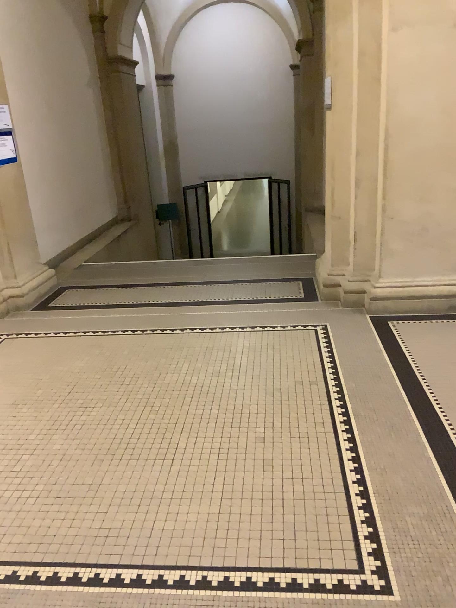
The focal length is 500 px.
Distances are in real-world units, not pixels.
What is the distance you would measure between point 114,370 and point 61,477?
43.3 inches

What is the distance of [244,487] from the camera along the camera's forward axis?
2260 millimetres

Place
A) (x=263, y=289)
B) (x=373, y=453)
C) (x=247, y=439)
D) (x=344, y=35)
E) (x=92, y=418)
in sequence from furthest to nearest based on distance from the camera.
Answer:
1. (x=263, y=289)
2. (x=344, y=35)
3. (x=92, y=418)
4. (x=247, y=439)
5. (x=373, y=453)

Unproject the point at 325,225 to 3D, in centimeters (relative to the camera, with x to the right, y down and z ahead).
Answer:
(88, -64, 451)

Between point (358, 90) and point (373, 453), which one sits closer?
point (373, 453)

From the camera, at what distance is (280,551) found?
191cm

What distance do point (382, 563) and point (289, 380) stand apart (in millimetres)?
1399

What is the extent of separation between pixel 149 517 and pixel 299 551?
0.64m

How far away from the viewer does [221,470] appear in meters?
2.38

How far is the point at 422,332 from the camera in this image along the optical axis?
3.59m

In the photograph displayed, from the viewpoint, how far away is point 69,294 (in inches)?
196

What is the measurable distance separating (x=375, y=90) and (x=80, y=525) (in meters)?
3.35

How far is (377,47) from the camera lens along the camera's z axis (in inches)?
139

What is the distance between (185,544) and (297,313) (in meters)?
2.47

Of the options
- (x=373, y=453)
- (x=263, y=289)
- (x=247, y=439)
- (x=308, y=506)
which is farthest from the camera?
(x=263, y=289)

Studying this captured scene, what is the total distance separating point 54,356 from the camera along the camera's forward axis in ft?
12.2

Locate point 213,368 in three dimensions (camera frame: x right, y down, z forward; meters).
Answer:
(-0.09, 0.47, 3.38)

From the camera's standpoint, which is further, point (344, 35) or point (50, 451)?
point (344, 35)

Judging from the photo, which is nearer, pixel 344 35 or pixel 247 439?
pixel 247 439

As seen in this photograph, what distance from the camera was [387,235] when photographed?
13.0 ft

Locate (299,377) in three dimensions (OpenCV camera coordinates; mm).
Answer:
(453, 503, 3160)

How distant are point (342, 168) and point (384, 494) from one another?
2787mm

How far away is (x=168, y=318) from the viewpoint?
4285 mm
